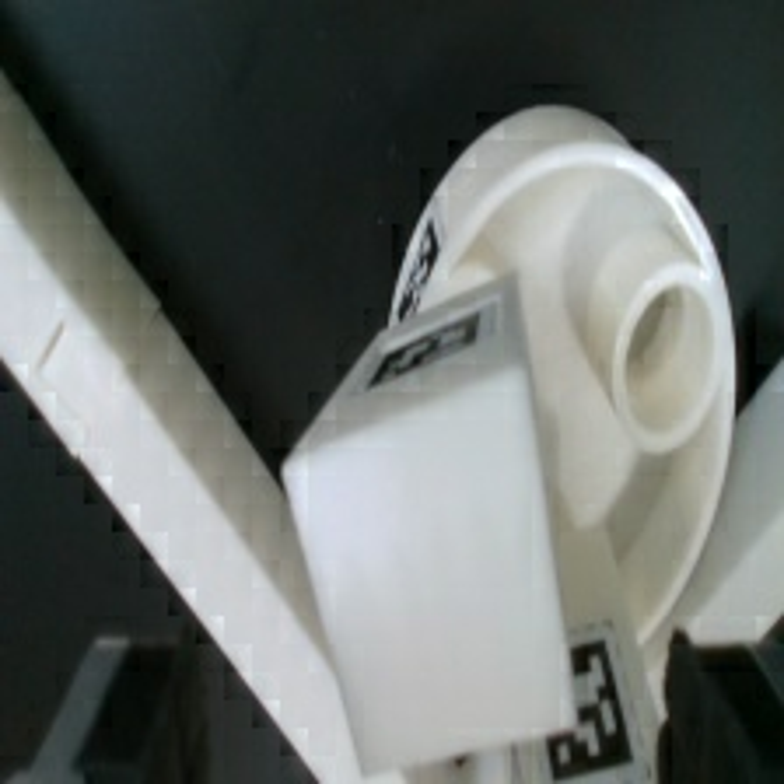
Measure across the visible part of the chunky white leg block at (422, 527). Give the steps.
Actual size ≈ 3.5 cm
Endpoints: (301, 545), (544, 511)
Size in the image = √((544 - 301)² + (545 - 511)²) = 245 px
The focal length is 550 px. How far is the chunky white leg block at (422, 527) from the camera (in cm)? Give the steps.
Depth = focal length · actual size / size in the image = 550 · 3.5 / 245 = 7.9 cm
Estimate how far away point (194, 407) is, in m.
0.17
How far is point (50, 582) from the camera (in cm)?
19.6
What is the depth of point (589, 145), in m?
0.14
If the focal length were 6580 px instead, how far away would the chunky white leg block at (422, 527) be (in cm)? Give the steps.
Depth = focal length · actual size / size in the image = 6580 · 3.5 / 245 = 94.0 cm
